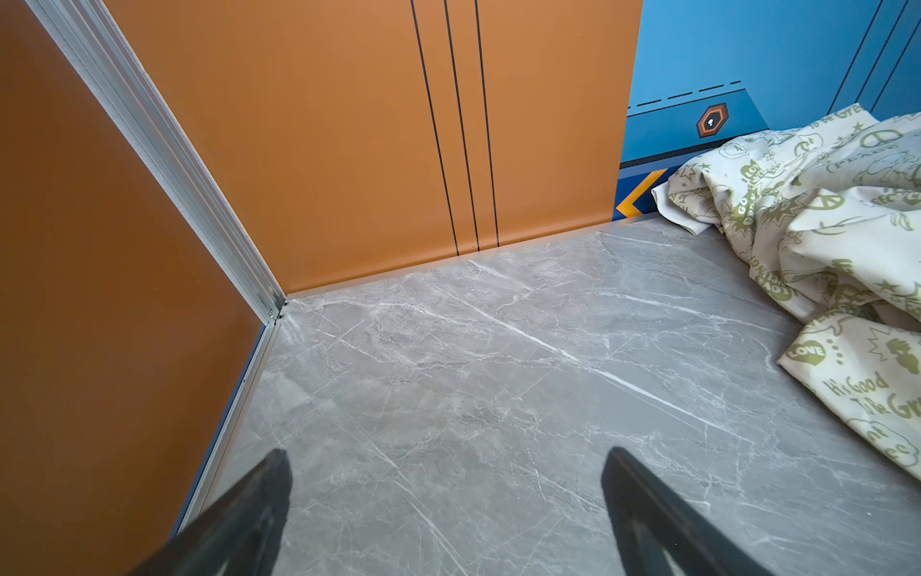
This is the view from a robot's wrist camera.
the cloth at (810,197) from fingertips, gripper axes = right: 35.2 centimeters, up: 1.7 centimeters, forward: 24.7 centimeters
